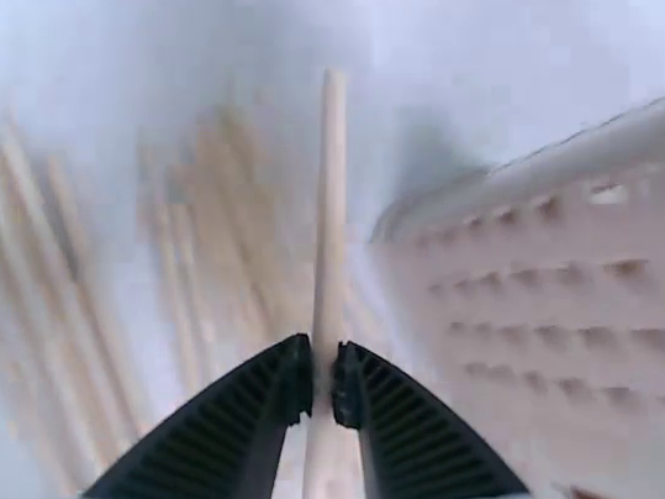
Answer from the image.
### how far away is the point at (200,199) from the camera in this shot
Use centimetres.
I'd say 19.8 centimetres.

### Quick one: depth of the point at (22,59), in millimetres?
Roughly 182 millimetres.

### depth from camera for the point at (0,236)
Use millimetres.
The depth is 178 millimetres.

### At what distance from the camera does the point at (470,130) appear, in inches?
I'd say 9.2 inches.

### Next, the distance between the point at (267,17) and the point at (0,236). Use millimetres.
Around 117 millimetres.

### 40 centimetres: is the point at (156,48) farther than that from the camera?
no

